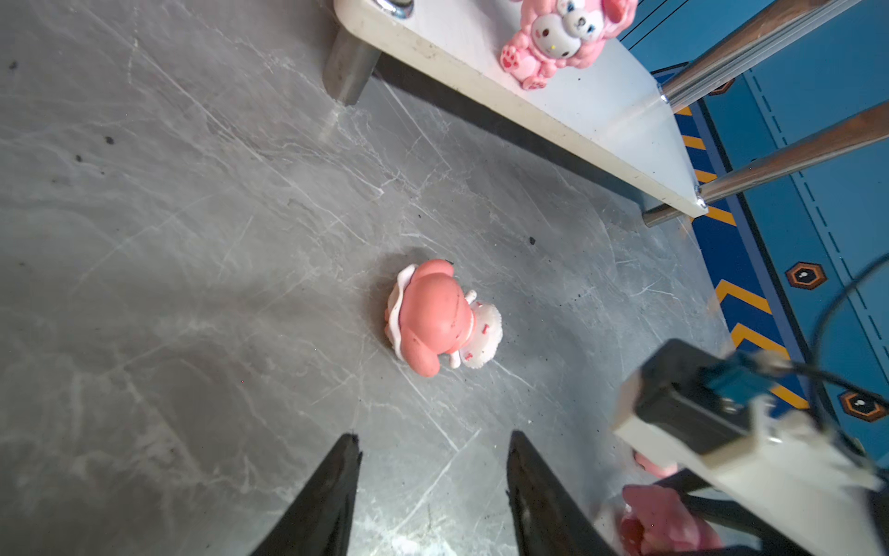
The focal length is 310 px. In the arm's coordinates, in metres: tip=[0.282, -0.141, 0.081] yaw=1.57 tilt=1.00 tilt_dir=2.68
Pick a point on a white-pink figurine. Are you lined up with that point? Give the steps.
White-pink figurine: at (441, 320)
Going straight down, the gripper lands at: (345, 437)
Offset right in the image ≈ 0.030 m
Offset up in the image ≈ 0.049 m
Image right, in the arm's axes = (cos(yaw), sin(yaw)) = (cos(1.57), sin(1.57)) = (0.001, 1.000)
Image up, in the arm's axes = (-sin(yaw), cos(yaw)) = (-1.000, 0.001)
Move = offset right · image right + offset up · image up = 0.030 · (0.001, 1.000) + 0.049 · (-1.000, 0.001) = (-0.049, 0.030) m
Goal = tip + move = (0.282, -0.141) + (-0.049, 0.030) = (0.233, -0.111) m
Distance to move = √((-0.049)² + 0.030²) = 0.057 m
Lined up (within 0.02 m)? 0.057 ≥ 0.02, so no
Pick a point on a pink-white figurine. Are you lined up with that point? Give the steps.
Pink-white figurine: at (563, 38)
Going straight down, the gripper lands at: (345, 437)
Offset right in the image ≈ 0.063 m
Offset up in the image ≈ 0.185 m
Image right, in the arm's axes = (cos(yaw), sin(yaw)) = (cos(1.57), sin(1.57)) = (0.001, 1.000)
Image up, in the arm's axes = (-sin(yaw), cos(yaw)) = (-1.000, 0.001)
Move = offset right · image right + offset up · image up = 0.063 · (0.001, 1.000) + 0.185 · (-1.000, 0.001) = (-0.185, 0.063) m
Goal = tip + move = (0.282, -0.141) + (-0.185, 0.063) = (0.097, -0.078) m
Distance to move = √((-0.185)² + 0.063²) = 0.195 m
Lined up (within 0.02 m)? 0.195 ≥ 0.02, so no
